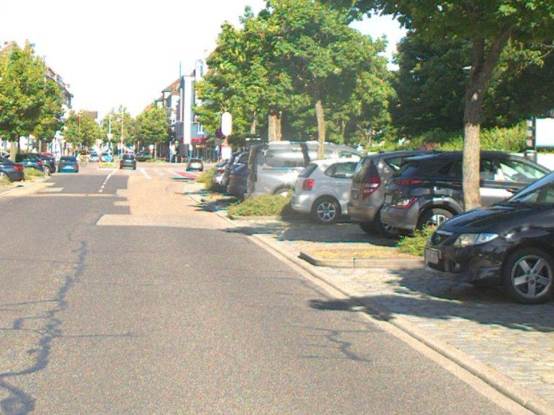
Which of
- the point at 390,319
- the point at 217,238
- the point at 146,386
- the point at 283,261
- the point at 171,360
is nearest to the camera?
the point at 146,386

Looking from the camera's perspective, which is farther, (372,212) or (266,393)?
(372,212)

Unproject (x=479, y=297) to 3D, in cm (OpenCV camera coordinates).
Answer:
(221, 93, 1315)

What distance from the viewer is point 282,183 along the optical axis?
30830 millimetres

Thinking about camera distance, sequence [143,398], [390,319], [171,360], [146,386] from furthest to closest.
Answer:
[390,319], [171,360], [146,386], [143,398]

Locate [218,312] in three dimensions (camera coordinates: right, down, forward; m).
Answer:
(-0.57, 0.97, 11.26)

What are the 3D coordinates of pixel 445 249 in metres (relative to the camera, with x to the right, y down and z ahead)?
(1.85, 0.44, 13.13)

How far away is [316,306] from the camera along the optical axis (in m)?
12.3

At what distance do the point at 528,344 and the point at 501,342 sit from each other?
221 mm

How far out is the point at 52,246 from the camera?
18864 mm

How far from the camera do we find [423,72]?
69.5m

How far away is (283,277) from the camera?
1531cm

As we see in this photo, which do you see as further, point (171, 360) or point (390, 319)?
point (390, 319)

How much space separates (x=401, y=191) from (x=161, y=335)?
10.4m

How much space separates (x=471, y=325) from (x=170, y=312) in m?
2.81

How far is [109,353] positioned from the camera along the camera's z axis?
8844mm

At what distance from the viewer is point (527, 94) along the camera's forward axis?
6259 cm

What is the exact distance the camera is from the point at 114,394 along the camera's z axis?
286 inches

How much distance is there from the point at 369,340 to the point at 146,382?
289 centimetres

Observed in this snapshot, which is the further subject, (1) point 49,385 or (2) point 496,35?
(2) point 496,35

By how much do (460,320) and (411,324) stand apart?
0.54 meters

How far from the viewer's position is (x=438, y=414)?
7.35 meters

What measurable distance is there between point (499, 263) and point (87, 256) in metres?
6.69
